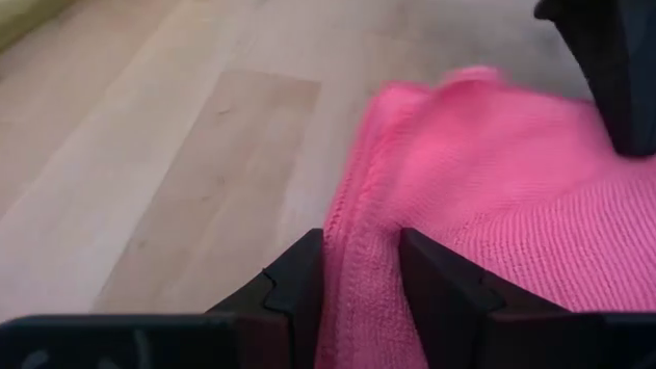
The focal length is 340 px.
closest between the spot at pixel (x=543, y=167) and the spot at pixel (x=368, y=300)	the spot at pixel (x=368, y=300)
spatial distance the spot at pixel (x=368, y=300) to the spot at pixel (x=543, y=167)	4 inches
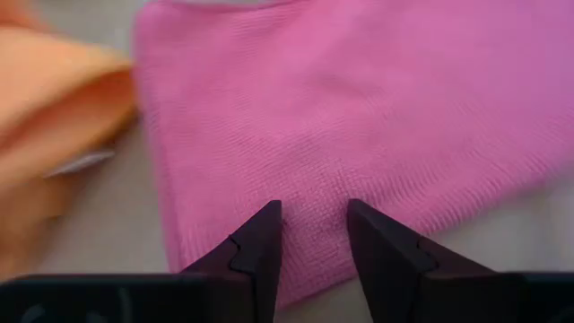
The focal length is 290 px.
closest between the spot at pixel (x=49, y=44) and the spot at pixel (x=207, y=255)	the spot at pixel (x=207, y=255)
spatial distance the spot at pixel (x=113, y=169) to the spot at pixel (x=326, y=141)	4 inches
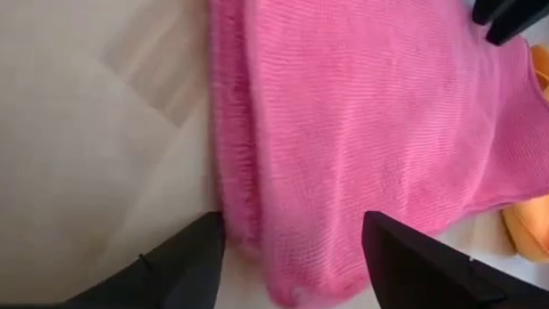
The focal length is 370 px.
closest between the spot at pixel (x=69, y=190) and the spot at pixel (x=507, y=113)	the spot at pixel (x=69, y=190)
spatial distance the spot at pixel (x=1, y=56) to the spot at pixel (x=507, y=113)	11 inches
